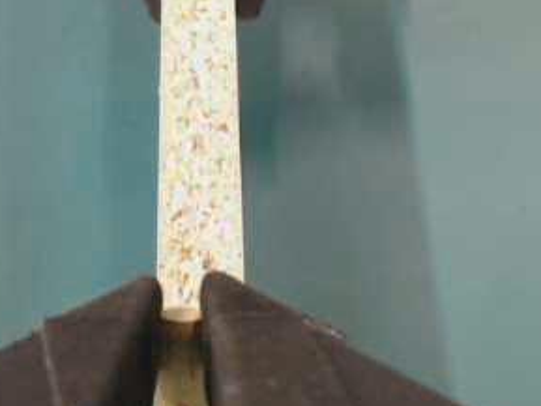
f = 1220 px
Measured from the camera, the spot at column 296, row 229 is 11 inches away.
Measured from the camera, the spot at column 317, row 287 is 11 inches away.
Measured from the camera, the spot at column 294, row 68 is 13 inches away.
Measured from the camera, the spot at column 268, row 167 is 12 inches away.
Measured from the camera, the spot at column 485, row 101 is 12 inches away.
Measured from the camera, the spot at column 160, row 362 is 6 inches away.
